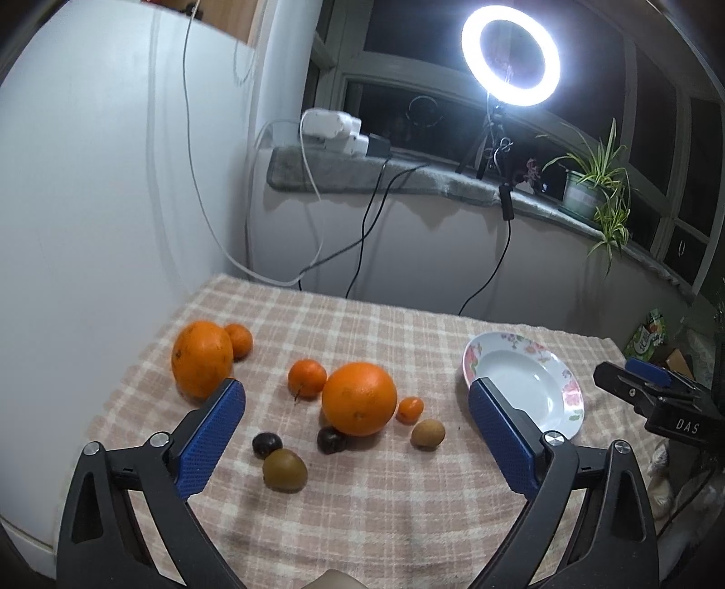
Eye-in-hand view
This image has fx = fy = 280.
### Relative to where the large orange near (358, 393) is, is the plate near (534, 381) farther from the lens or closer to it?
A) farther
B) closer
A

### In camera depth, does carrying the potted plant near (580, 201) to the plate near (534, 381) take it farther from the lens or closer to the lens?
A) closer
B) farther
A

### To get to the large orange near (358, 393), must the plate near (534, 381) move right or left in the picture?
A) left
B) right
A

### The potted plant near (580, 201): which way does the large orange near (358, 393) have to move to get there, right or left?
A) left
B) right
B

